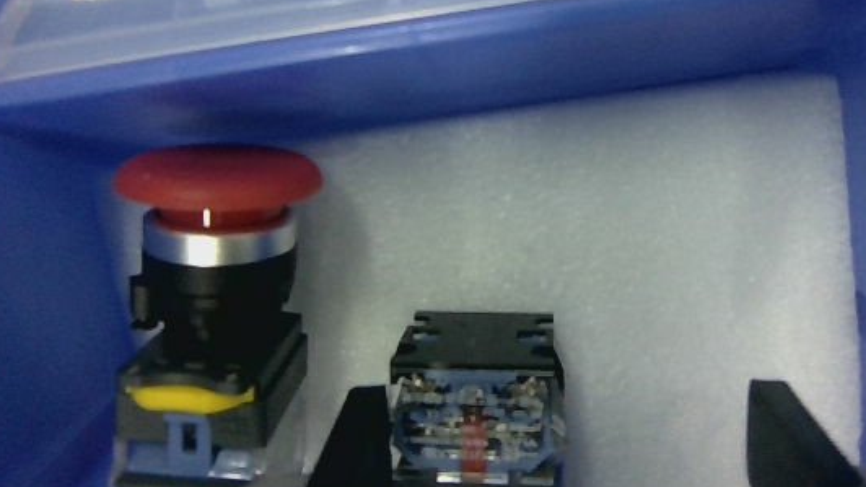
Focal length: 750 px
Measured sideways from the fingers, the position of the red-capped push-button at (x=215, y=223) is 6.9cm left.
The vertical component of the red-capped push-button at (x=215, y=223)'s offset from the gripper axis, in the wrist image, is 4.3cm up.
